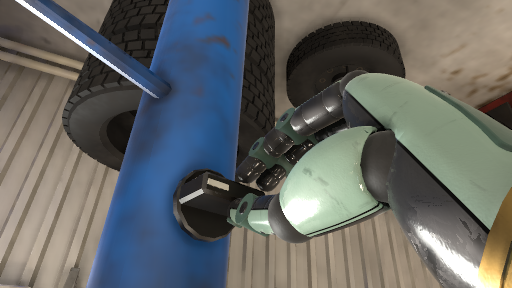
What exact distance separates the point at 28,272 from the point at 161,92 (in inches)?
46.12

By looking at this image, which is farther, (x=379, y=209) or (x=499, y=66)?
(x=499, y=66)

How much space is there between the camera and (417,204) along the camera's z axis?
61mm

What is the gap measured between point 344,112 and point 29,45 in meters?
1.710

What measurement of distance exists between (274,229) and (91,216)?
1.280m

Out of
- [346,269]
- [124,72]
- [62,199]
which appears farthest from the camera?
[346,269]

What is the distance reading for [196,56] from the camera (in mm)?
228

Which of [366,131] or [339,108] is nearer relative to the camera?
[366,131]

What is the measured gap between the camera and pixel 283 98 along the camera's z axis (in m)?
1.631

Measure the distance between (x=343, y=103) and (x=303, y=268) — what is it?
4.965 feet

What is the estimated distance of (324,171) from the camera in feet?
0.267

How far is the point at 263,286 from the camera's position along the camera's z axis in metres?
1.351

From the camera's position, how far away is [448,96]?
0.079 meters

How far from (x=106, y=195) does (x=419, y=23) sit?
143.0 centimetres

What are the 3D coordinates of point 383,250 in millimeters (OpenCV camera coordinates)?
(727, 607, 1735)

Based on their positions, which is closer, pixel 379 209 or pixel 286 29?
pixel 379 209

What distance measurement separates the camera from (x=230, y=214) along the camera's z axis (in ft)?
0.472

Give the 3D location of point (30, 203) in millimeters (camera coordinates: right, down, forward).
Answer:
(-830, 219, 1119)

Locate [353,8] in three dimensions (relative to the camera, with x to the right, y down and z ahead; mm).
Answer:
(369, -513, 1152)

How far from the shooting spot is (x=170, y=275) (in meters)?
0.154

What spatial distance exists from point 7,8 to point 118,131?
0.709 meters

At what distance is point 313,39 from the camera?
1215 millimetres

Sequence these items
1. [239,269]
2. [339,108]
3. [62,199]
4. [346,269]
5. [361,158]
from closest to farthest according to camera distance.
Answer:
[361,158], [339,108], [62,199], [239,269], [346,269]
